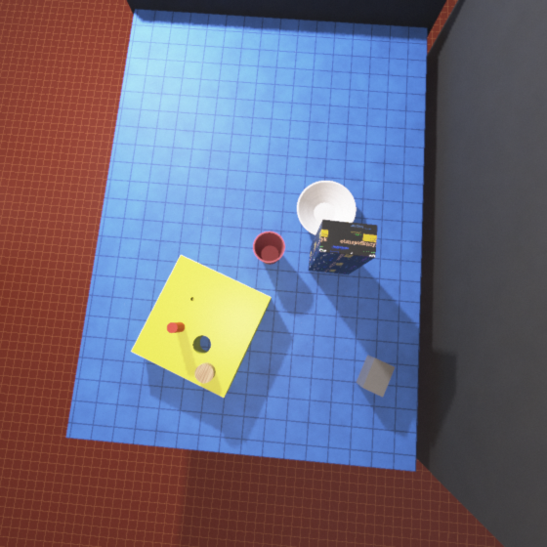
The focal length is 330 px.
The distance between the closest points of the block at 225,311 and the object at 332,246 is 4.1 inches.
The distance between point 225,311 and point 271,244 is 7.3 inches.
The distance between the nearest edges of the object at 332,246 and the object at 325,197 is 0.7 inches.
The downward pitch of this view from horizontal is 82 degrees.
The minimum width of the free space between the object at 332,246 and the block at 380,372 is 7.1 inches.
